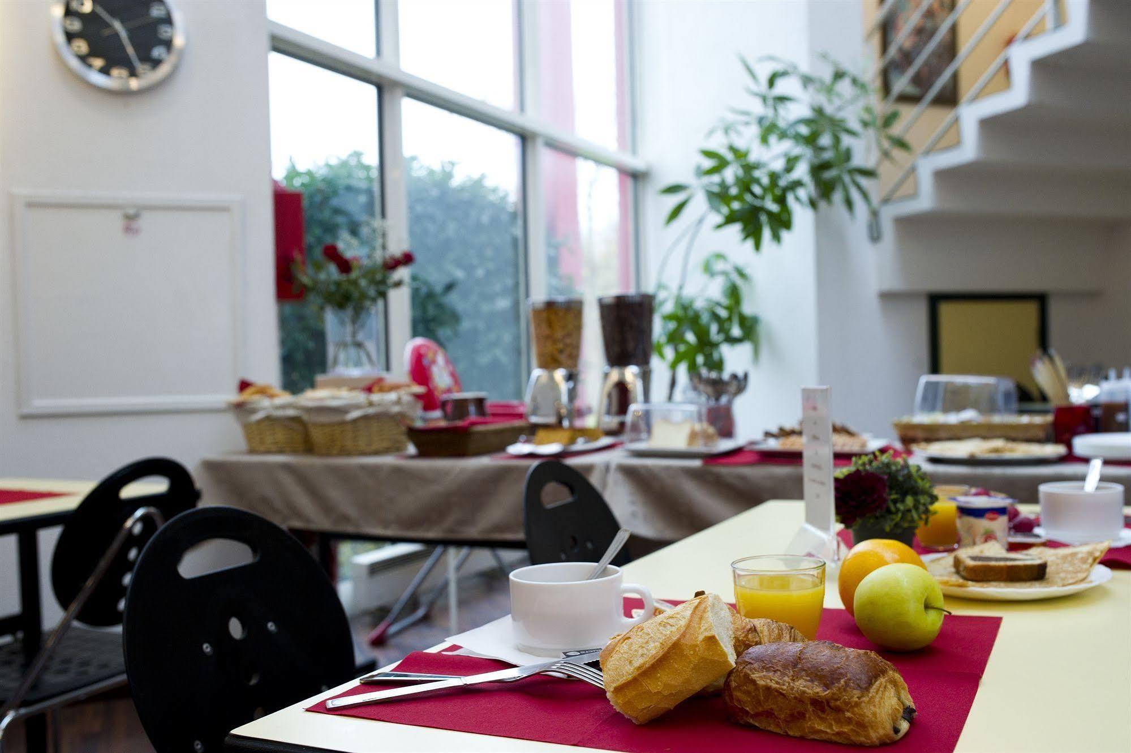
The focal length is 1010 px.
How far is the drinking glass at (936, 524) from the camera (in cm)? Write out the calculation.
Endpoints: (938, 498), (938, 550)
Real size ≈ 7.3 cm
Size in pixels = 550 − 498 = 52 px
Depth = focal length × real size ÷ size in pixels = 1010 × 7.3 ÷ 52 = 141.8 cm
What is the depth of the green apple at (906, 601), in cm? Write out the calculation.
Endpoints: (853, 613), (949, 613)
Real size ≈ 8.7 cm
Size in pixels = 949 − 853 = 96 px
Depth = focal length × real size ÷ size in pixels = 1010 × 8.7 ÷ 96 = 91.5 cm
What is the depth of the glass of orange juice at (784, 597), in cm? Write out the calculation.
Endpoints: (734, 594), (824, 594)
Real size ≈ 8.6 cm
Size in pixels = 824 − 734 = 90 px
Depth = focal length × real size ÷ size in pixels = 1010 × 8.6 ÷ 90 = 96.5 cm
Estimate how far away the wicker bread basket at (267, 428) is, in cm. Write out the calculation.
Endpoints: (233, 404), (311, 452)
Real size ≈ 29.0 cm
Size in pixels = √((311 − 233)² + (452 − 404)²) = 92 px
Depth = focal length × real size ÷ size in pixels = 1010 × 29.0 ÷ 92 = 318.4 cm
